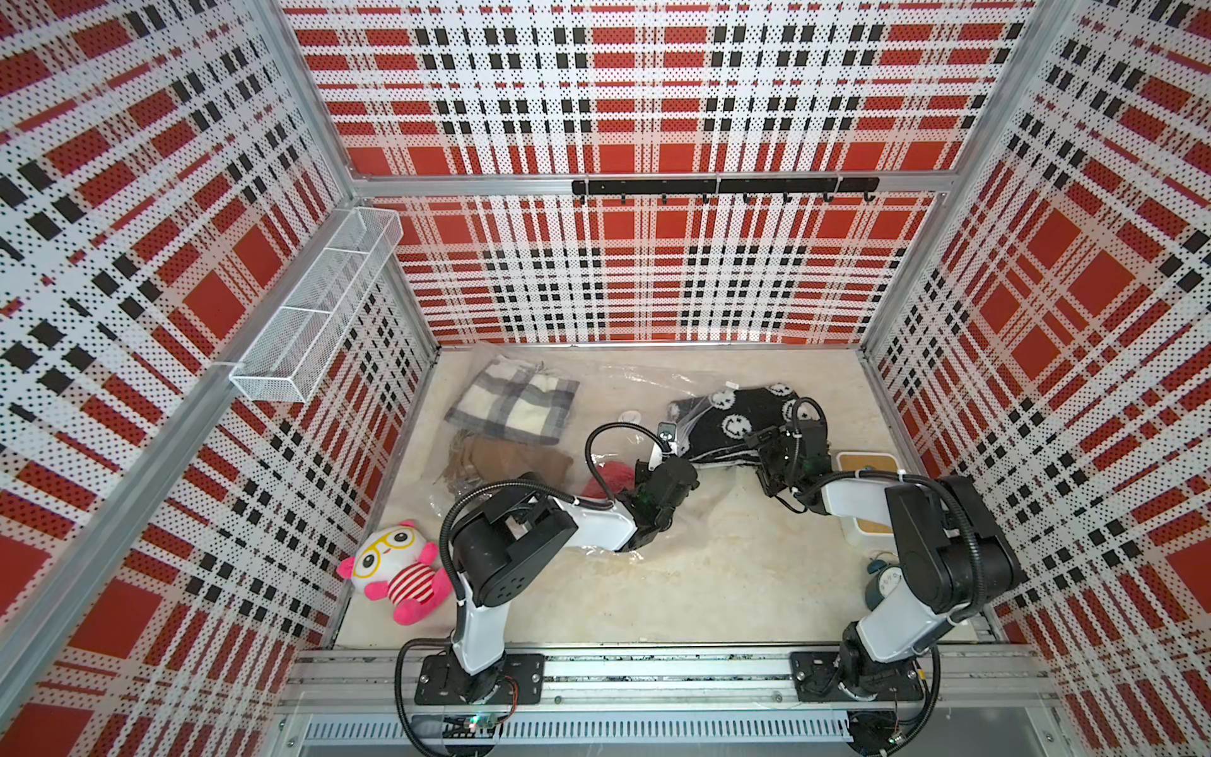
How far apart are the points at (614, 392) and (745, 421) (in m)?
0.33
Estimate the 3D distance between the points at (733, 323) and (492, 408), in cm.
66.6
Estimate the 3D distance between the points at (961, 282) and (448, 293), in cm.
114.2
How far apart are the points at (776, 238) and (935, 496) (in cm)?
68.8
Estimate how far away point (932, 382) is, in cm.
103.1
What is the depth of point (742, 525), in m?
0.93
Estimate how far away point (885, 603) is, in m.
0.60
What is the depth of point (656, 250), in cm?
107.3
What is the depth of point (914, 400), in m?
1.10
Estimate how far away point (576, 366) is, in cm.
115.5
